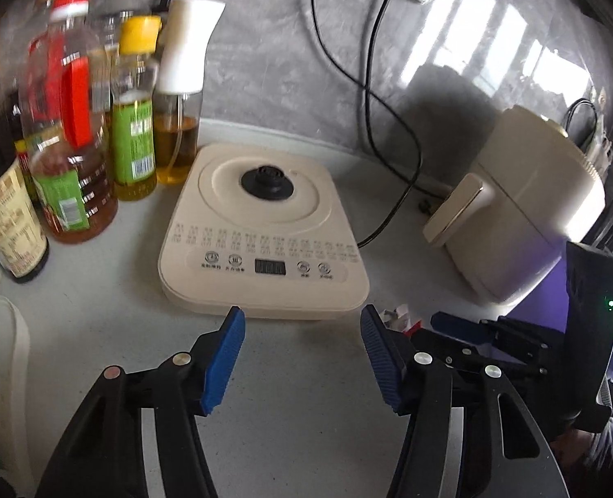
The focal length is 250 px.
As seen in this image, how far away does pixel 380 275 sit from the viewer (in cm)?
26.2

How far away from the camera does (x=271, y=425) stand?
0.134 m

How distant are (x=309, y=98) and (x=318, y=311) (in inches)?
10.11

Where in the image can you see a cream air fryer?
(526,206)

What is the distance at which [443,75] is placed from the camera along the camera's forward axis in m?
0.256

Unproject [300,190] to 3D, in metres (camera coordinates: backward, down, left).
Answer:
(-0.272, -0.065, 0.006)

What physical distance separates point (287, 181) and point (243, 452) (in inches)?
9.97

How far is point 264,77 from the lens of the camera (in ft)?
0.820

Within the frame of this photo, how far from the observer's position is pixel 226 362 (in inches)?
3.19

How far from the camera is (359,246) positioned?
27.1 centimetres

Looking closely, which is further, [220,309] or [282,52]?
[282,52]

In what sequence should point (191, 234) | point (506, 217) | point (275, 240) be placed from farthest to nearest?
point (506, 217), point (275, 240), point (191, 234)

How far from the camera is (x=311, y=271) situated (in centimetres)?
19.9

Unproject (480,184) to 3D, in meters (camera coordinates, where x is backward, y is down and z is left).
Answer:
(-0.232, -0.074, -0.201)

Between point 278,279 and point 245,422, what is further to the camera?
point 278,279

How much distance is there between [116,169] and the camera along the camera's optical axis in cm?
18.3

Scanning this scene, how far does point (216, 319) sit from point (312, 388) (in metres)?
0.087

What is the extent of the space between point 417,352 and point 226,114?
324mm
